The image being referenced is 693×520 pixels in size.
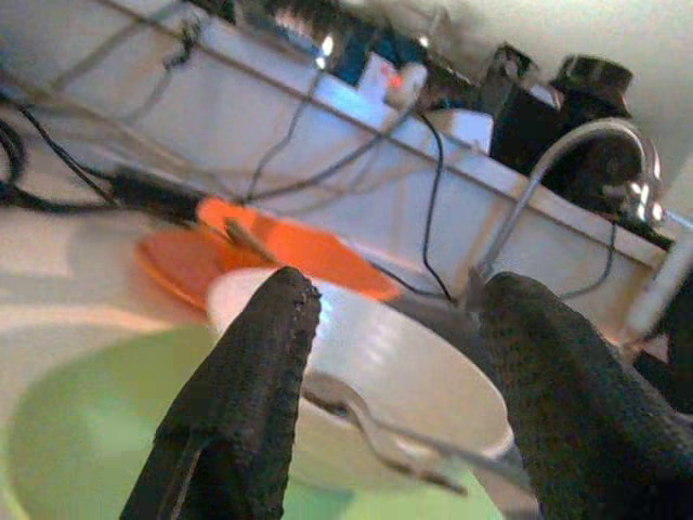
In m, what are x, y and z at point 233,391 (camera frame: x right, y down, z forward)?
(-0.017, 0.019, 0.062)

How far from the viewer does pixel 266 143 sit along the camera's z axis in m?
0.57

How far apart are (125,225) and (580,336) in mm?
438

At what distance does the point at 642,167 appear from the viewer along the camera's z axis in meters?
0.50

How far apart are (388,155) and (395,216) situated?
0.309ft

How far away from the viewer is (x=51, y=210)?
384mm

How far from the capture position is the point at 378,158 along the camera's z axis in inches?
24.32

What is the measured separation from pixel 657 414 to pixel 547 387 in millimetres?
15

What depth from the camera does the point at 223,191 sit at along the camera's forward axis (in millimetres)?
575

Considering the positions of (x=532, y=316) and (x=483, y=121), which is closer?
(x=532, y=316)

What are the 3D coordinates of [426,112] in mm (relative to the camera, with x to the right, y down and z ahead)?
(108, -214, 628)

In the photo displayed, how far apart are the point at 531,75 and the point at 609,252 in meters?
0.39

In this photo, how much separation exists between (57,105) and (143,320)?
37.0cm

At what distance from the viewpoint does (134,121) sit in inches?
20.89

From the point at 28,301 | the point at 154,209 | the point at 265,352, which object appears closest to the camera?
the point at 265,352

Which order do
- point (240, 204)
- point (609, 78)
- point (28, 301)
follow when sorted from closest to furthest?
1. point (28, 301)
2. point (240, 204)
3. point (609, 78)

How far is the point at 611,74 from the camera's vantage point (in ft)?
2.72

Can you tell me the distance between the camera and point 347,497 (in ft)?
0.63

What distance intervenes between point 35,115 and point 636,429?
0.62 metres

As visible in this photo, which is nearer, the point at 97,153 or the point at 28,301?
the point at 28,301

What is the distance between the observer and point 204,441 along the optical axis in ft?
0.19

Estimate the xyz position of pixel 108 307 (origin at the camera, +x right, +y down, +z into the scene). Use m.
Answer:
(-0.159, 0.030, 0.286)
